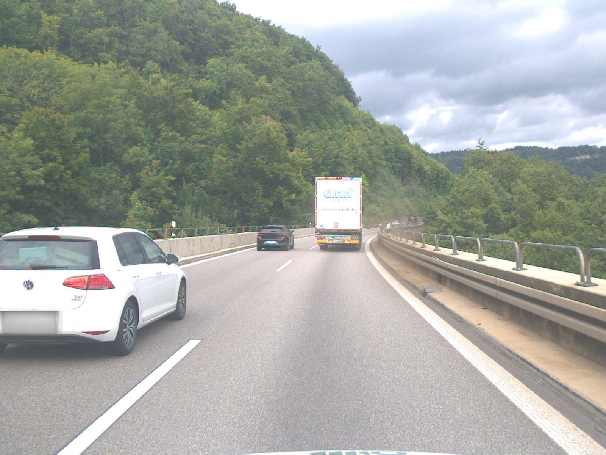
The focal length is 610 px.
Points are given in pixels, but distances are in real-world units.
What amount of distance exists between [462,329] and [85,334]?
554 centimetres

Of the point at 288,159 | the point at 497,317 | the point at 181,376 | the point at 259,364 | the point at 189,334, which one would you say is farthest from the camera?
the point at 288,159

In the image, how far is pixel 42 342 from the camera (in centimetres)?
546

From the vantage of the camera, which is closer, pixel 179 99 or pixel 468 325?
pixel 468 325

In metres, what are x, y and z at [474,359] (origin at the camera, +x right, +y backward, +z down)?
(1.97, -7.00, 1.45)

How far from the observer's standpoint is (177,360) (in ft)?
22.9

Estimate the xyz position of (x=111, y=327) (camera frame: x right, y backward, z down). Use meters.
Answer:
(-2.00, -6.49, 1.00)

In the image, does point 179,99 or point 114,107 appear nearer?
point 114,107

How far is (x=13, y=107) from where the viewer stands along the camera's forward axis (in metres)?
55.8

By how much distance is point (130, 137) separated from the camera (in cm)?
6832

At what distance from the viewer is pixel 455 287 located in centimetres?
1314

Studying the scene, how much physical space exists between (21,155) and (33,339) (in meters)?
50.8

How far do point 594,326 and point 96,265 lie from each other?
16.7 feet

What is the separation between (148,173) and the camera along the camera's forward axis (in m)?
62.3

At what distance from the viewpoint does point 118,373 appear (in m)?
6.32

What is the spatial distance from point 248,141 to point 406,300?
57.3 metres

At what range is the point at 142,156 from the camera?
60535 millimetres

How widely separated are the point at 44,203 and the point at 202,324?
43444mm

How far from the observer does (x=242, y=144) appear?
2782 inches

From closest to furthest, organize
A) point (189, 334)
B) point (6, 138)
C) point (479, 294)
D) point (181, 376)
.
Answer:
point (181, 376)
point (189, 334)
point (479, 294)
point (6, 138)

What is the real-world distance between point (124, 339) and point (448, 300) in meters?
6.54

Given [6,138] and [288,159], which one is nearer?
[6,138]

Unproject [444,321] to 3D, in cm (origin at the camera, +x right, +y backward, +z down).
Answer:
(227, -973, 144)
